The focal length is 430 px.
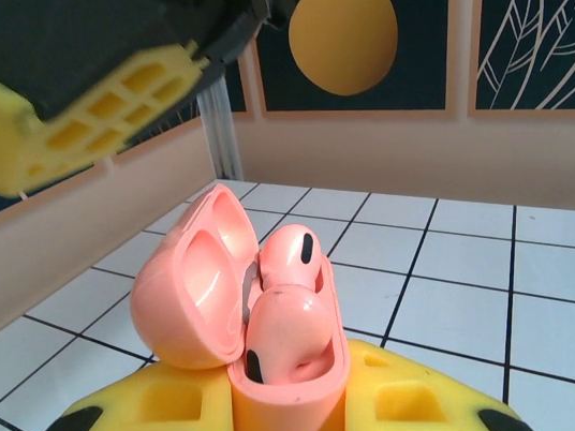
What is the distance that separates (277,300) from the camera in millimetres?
73

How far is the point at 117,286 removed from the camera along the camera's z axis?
1.702ft

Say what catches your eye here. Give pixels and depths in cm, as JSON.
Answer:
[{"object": "open coral charging case", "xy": [286, 414], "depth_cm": 6.5}]

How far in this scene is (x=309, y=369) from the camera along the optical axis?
7.2 cm

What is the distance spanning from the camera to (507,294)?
420mm

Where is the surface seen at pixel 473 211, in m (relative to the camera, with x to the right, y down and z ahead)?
(0.250, -0.005, 0.570)

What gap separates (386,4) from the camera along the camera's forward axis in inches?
23.52

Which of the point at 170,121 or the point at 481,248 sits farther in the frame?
the point at 170,121

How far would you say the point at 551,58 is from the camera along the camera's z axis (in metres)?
0.539

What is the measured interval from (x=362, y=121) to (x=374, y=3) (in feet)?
0.578

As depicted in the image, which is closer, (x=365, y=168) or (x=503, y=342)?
(x=503, y=342)

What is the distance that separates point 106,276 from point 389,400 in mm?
537

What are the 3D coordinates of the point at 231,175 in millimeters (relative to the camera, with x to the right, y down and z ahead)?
(-112, -80, 844)

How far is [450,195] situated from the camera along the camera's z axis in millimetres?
679

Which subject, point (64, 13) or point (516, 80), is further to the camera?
point (516, 80)

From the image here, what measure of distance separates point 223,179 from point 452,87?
1.472ft

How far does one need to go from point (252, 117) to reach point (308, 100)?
4.74 inches

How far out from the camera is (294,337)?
2.77 inches
